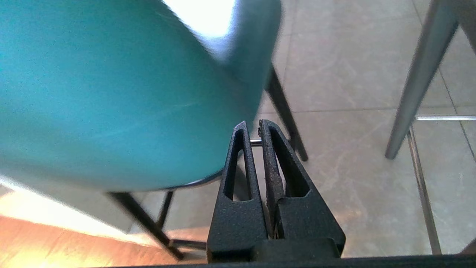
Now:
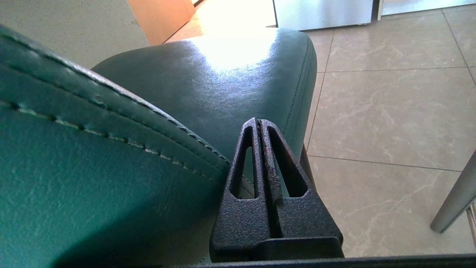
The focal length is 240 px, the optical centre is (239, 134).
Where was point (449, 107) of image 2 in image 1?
[401, 53]
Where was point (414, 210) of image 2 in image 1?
[372, 144]
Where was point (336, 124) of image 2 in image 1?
[305, 81]
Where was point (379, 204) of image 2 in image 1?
[344, 144]
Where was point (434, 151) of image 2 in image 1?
[389, 94]
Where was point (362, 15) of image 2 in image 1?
out of view
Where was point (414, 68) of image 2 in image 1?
[373, 20]
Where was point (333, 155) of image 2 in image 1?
[304, 109]
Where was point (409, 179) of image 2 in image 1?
[369, 120]
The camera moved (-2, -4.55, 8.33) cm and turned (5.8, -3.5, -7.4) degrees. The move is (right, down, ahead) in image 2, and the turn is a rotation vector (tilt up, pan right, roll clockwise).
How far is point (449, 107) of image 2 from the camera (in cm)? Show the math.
In image 1: (401, 53)
Lens distortion: small
With the camera's turn undone = (401, 53) rotated by (-5.8, 3.5, 7.4) degrees = (427, 99)
Parallax in x = 427 - 449 = -22 px
Pixels from centre = 427 - 239 = 188 px
Depth = (focal length · move right - pixels from centre · move ahead) / parallax = (240 · (-2) - 188 · 8.33) / (-22) = (-480 - 1566.04) / (-22) = -2046.04 / (-22) = 93.0 cm
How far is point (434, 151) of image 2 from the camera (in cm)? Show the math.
In image 1: (389, 94)
Lens distortion: small
With the camera's turn undone = (389, 94) rotated by (-5.8, 3.5, 7.4) degrees = (411, 139)
Parallax in x = 411 - 434 = -23 px
Pixels from centre = 411 - 239 = 172 px
Depth = (focal length · move right - pixels from centre · move ahead) / parallax = (240 · (-2) - 172 · 8.33) / (-23) = (-480 - 1432.76) / (-23) = -1912.76 / (-23) = 83.2 cm
